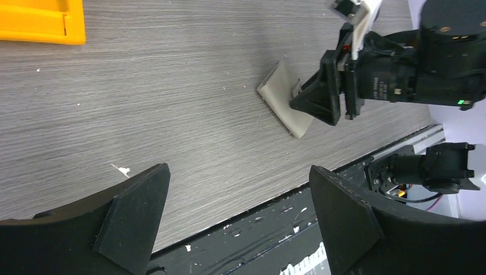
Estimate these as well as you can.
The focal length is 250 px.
<question>Tell me how far the end effector's fingertips are from the orange bin at (46,21). (Unit: m)</question>
<answer>0.214</answer>
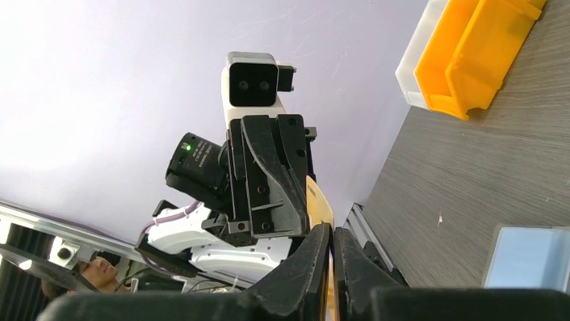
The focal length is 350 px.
<question>Tell me how far the end effector's fingertips are from the orange bin at (483,28). (Unit: m)</question>
<answer>0.383</answer>
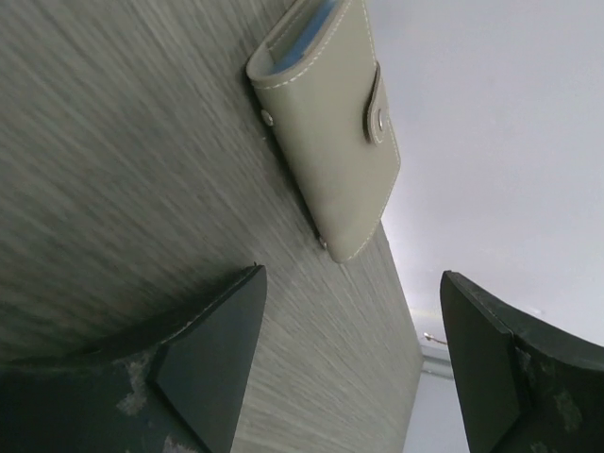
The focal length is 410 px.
<question>Tell me how far the end effector's fingertips are from the grey card holder at (314,75). (Unit: m)</question>
<answer>0.070</answer>
